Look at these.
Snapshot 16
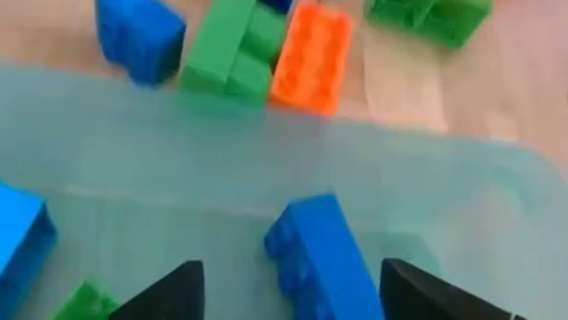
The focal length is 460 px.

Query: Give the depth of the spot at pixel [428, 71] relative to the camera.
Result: 27.7 centimetres.
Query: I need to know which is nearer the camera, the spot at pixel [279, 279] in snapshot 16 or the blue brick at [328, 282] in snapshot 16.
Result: The blue brick at [328, 282] in snapshot 16.
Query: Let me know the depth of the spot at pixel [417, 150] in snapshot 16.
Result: 16.6 centimetres.
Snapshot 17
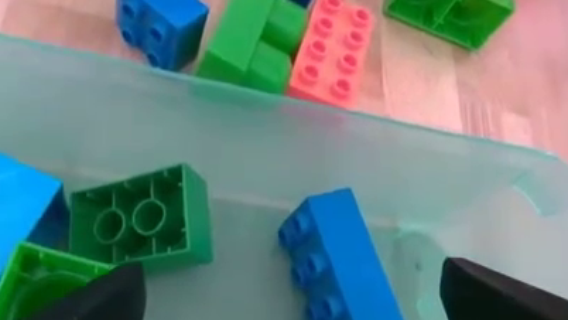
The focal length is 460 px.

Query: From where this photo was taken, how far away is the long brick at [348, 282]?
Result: 16.2 centimetres.
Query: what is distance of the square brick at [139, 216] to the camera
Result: 15.4 centimetres.
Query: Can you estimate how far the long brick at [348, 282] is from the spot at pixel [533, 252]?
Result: 7.7 centimetres.
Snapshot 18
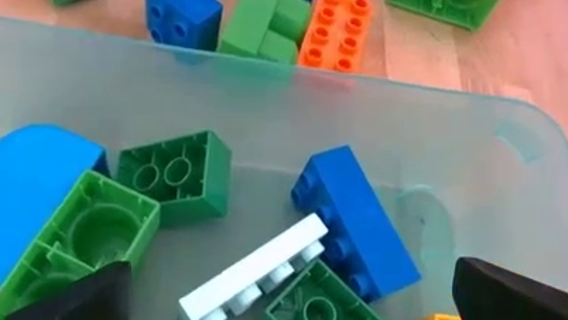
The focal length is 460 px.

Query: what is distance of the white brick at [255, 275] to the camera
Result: 16.9 centimetres.
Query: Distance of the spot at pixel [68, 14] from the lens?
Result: 24.8 centimetres.
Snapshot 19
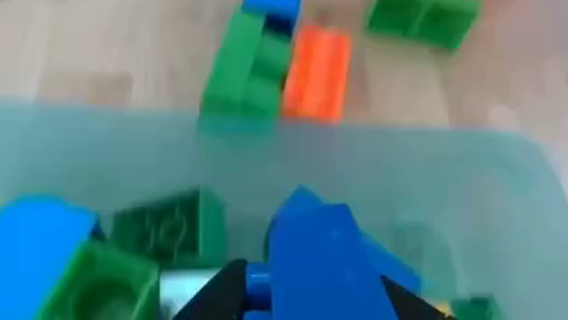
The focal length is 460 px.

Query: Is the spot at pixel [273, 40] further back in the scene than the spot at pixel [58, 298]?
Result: Yes.
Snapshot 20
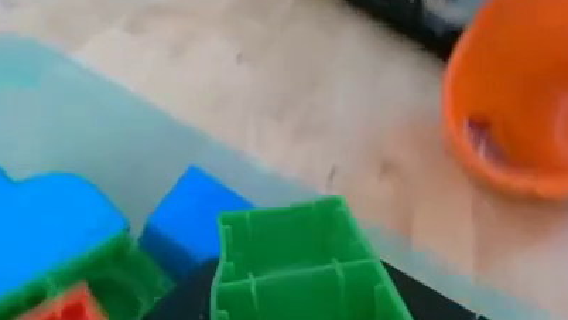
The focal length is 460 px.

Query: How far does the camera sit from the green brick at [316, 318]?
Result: 8.1 centimetres.
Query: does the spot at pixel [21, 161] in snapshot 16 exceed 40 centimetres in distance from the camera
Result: No.
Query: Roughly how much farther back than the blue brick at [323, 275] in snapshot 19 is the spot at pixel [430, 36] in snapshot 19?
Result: 22.4 centimetres.
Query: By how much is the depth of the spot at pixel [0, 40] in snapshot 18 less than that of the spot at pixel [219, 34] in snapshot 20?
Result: 19.0 centimetres.
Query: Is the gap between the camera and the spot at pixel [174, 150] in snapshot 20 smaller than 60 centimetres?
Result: Yes.
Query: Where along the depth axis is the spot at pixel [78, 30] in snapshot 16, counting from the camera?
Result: 21.9 centimetres.
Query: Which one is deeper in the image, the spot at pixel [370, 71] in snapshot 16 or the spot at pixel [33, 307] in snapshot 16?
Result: The spot at pixel [370, 71] in snapshot 16.
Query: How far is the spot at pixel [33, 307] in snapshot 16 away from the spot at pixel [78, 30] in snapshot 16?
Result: 13.2 centimetres.
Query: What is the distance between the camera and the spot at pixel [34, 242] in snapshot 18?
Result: 14.7 centimetres.
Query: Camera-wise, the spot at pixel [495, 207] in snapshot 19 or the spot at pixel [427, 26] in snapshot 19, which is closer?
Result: The spot at pixel [495, 207] in snapshot 19.
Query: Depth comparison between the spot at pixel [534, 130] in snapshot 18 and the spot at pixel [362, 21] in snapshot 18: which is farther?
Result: The spot at pixel [362, 21] in snapshot 18.
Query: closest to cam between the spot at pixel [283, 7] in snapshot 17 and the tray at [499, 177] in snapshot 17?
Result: The tray at [499, 177] in snapshot 17.
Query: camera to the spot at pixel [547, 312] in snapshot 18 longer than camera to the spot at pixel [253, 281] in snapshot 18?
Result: No.
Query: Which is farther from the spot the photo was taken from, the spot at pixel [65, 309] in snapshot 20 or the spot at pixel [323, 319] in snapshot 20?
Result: The spot at pixel [65, 309] in snapshot 20.
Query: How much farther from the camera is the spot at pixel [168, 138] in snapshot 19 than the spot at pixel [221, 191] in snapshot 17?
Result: 3.6 centimetres.
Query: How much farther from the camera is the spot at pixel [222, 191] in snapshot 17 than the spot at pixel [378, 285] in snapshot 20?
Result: 11.3 centimetres.
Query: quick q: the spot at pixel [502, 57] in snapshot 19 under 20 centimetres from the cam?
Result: No.
